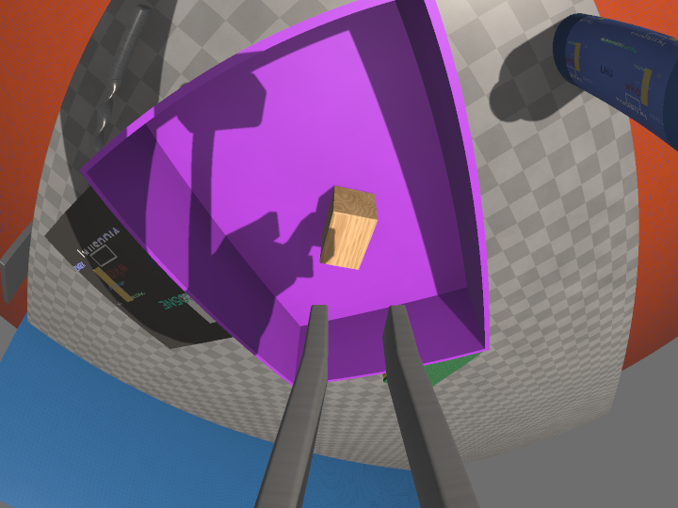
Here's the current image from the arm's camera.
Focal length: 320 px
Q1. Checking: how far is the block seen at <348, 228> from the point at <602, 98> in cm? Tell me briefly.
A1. approx 18 cm

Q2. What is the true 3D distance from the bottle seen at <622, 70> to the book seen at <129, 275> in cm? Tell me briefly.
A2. approx 38 cm

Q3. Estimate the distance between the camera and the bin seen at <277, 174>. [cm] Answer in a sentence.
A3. The bin seen at <277, 174> sits about 21 cm away.

